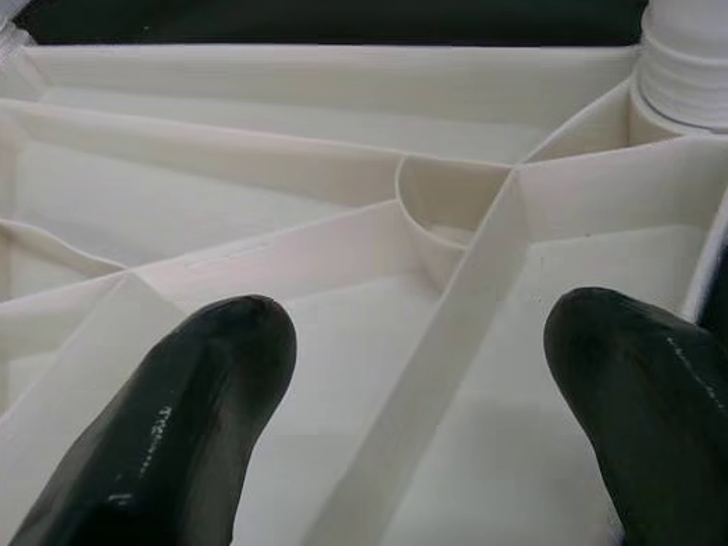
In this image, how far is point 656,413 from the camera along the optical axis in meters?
0.067

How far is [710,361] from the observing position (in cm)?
6.6

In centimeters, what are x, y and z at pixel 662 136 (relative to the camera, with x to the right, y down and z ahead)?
(8.8, -4.0, 16.6)

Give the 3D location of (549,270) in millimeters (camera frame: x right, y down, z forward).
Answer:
(57, -1, 172)

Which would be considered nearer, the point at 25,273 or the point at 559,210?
the point at 559,210

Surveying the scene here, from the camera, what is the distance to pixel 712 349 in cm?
6.9

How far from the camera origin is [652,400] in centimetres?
6.8

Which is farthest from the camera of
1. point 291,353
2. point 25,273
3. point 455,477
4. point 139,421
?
point 25,273

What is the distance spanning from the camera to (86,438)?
6.2 cm

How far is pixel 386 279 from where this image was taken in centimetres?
19.0

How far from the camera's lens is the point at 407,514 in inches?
5.49

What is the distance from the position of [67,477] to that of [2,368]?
7.74 inches

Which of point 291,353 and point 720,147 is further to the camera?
point 720,147

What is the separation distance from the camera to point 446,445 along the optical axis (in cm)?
14.6

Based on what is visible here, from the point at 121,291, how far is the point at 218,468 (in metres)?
0.144

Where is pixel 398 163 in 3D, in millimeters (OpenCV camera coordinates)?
(12, -38, 195)

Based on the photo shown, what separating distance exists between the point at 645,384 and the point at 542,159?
0.126 m

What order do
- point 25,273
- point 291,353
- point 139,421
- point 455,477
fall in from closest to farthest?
point 139,421 → point 291,353 → point 455,477 → point 25,273

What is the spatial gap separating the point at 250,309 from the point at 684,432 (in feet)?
0.202

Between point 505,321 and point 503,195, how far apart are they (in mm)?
38

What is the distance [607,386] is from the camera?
80 mm
